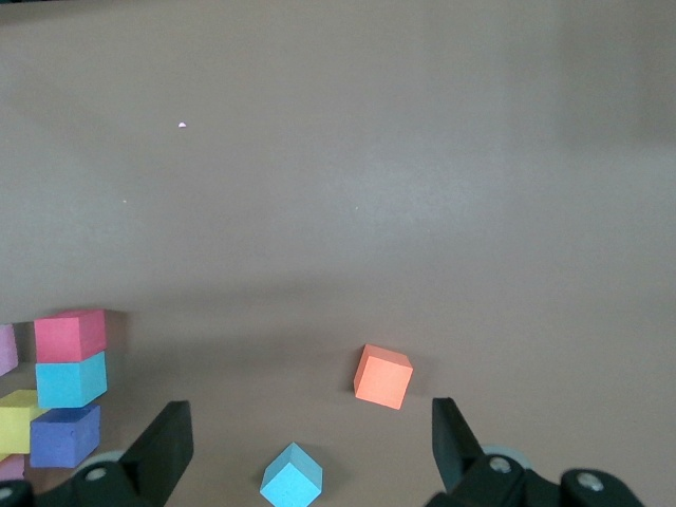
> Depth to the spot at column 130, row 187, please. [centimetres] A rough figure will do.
roughly 58 cm
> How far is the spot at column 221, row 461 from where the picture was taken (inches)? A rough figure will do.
roughly 24 in
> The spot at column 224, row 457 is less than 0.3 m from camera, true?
no
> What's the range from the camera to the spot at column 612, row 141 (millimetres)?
roughly 576 mm
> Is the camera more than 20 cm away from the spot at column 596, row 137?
yes
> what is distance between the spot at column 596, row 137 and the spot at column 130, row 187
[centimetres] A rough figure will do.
roughly 67 cm
